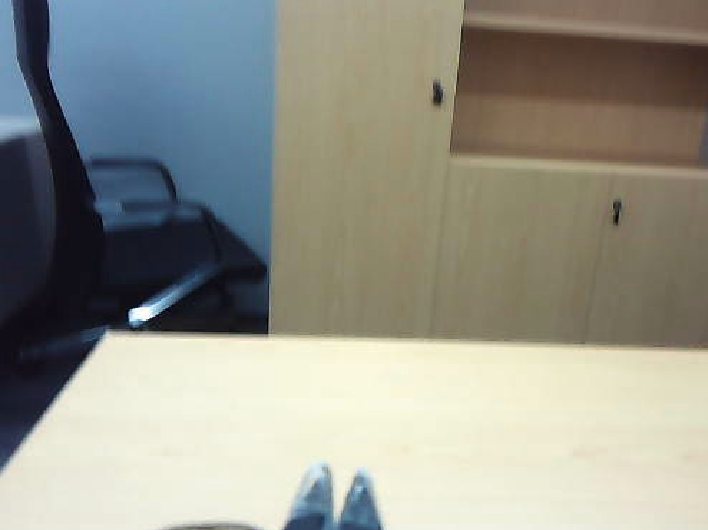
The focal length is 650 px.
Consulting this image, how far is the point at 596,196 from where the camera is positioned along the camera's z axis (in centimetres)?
194.5

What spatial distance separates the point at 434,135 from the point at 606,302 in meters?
0.795

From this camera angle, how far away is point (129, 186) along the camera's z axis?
2332 mm

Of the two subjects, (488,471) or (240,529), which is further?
(488,471)

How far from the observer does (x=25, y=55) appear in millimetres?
1604

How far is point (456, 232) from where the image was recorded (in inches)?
77.58

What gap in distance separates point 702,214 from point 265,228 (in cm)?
149.7

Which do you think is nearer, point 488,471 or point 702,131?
point 488,471

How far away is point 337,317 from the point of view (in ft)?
6.735

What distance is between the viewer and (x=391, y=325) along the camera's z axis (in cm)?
206.9

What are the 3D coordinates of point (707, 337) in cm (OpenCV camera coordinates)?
(118.1, 24.3, 211.8)

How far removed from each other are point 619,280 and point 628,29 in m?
0.777

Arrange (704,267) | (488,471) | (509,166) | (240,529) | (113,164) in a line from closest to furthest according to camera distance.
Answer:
(240,529) < (488,471) < (509,166) < (704,267) < (113,164)

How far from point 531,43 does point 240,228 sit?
1240 millimetres

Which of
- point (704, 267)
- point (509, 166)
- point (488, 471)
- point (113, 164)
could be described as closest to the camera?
point (488, 471)

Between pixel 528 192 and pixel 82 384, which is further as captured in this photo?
pixel 528 192

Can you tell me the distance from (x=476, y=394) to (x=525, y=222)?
138.2 cm

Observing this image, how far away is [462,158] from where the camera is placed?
1.916 meters

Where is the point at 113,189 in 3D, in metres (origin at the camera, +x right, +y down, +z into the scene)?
(-0.833, -0.264, 2.334)

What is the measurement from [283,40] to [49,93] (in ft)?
1.966

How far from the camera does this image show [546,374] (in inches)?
28.23

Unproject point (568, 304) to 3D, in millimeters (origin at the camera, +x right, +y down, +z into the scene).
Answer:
(691, 128, 2063)

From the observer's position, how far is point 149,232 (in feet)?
7.249
